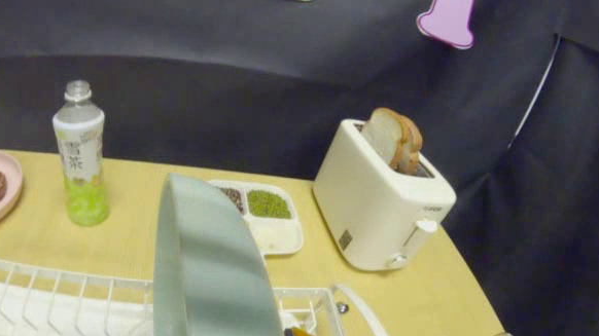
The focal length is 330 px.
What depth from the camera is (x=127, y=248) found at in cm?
39.0

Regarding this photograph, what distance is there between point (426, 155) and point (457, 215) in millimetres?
341

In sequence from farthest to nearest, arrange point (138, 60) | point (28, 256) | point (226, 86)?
point (226, 86) → point (138, 60) → point (28, 256)

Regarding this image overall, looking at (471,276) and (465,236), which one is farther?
(465,236)

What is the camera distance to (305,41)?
581mm

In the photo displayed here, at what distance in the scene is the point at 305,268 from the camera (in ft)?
1.507

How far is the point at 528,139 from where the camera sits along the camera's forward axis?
2.601ft

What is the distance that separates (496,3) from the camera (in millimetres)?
588

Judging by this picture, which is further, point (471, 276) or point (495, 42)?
point (495, 42)

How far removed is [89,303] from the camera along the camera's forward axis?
0.280 metres

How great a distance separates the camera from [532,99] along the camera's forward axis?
0.765 metres

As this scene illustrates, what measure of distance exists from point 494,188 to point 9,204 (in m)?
1.176

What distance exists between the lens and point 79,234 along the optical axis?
382mm

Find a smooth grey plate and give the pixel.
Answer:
(216, 310)

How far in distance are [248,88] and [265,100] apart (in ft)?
0.140

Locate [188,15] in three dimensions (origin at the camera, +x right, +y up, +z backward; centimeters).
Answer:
(-17.9, 31.0, -49.4)

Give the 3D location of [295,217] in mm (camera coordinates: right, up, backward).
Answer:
(-5, -94, -547)

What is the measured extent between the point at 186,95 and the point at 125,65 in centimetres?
13.6
